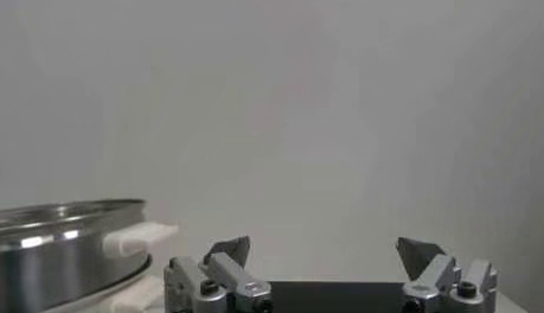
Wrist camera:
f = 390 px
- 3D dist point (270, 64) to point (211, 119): 14.9 cm
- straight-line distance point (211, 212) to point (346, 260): 26.5 cm
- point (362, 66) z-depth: 69.0 cm
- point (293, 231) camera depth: 71.6 cm
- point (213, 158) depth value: 73.3 cm
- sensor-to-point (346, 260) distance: 70.5 cm
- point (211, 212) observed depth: 73.5 cm
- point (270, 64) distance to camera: 71.1 cm
